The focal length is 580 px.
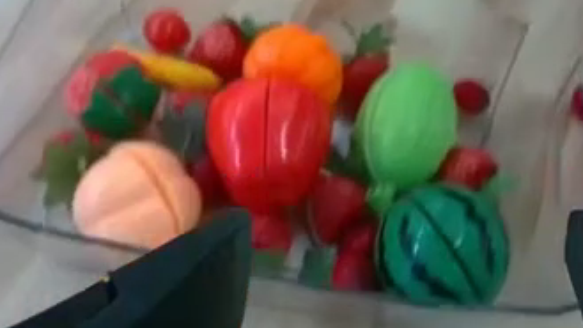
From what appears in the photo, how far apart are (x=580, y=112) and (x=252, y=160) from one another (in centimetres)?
20.9

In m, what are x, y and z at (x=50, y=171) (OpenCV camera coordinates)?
(-0.110, 0.003, 0.278)

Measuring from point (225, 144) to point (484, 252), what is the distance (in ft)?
0.391

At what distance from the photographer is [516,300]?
285mm

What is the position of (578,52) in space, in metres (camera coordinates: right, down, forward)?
(0.189, -0.073, 0.354)

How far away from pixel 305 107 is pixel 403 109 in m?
0.051

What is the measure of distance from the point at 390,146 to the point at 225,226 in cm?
18.6

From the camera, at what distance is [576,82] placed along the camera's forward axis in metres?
0.344

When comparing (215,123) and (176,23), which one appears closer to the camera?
(215,123)

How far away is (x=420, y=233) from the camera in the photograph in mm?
236

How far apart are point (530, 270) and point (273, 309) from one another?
0.135 metres

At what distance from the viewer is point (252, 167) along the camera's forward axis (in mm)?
250

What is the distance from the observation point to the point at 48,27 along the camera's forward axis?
34.9cm

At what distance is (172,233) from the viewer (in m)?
0.254

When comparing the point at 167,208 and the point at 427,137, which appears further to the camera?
the point at 427,137

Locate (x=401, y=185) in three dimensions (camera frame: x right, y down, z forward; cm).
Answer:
(5.4, 1.0, 27.8)

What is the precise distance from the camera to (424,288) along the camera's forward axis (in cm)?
23.5

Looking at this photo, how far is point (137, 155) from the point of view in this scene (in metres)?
0.260

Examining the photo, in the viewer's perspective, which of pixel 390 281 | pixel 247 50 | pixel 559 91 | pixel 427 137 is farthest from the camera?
pixel 559 91

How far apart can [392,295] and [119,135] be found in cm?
15.1

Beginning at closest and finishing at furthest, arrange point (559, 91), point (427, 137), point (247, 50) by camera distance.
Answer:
point (427, 137) < point (247, 50) < point (559, 91)

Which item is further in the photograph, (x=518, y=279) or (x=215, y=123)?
(x=518, y=279)

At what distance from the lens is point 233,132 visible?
254 mm
